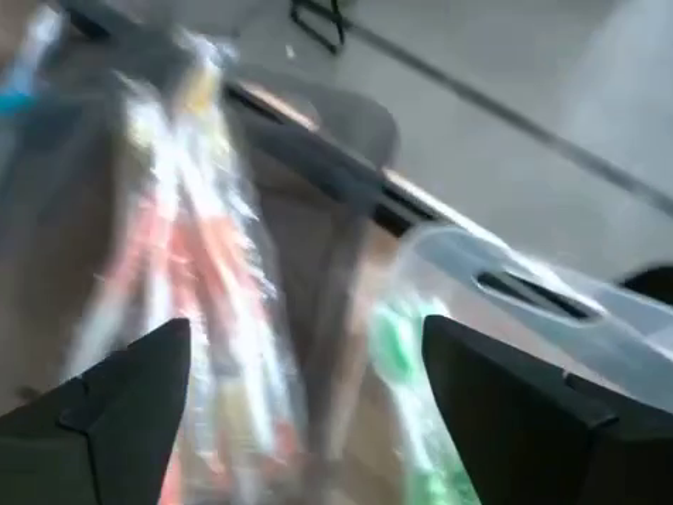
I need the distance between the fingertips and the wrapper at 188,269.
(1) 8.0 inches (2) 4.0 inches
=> (2) 4.0 inches
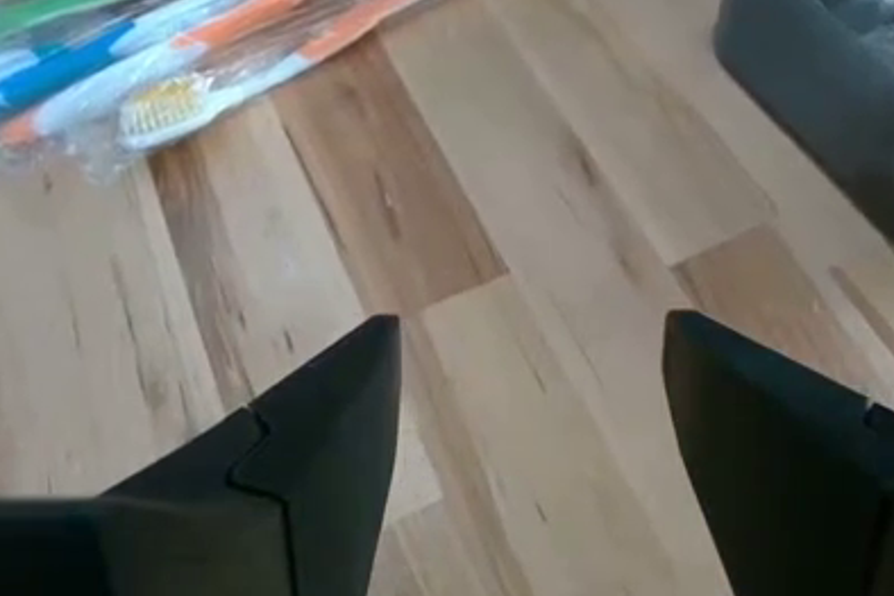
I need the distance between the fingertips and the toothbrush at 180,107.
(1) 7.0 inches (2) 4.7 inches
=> (1) 7.0 inches
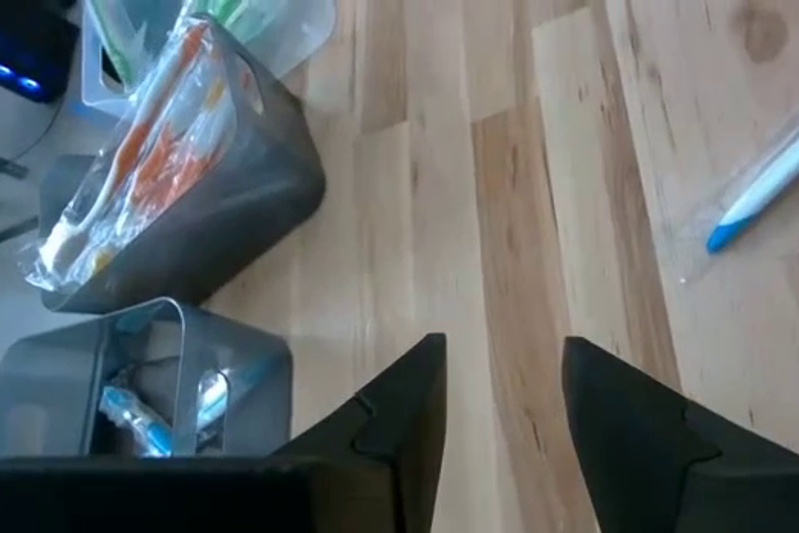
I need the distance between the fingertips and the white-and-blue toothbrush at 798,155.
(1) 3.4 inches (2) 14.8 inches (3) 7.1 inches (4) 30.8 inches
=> (3) 7.1 inches
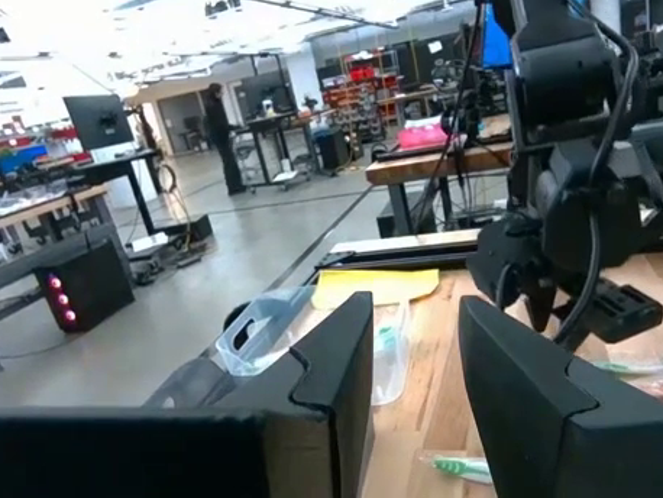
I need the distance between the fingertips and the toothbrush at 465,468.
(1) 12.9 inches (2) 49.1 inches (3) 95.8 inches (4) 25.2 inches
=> (1) 12.9 inches
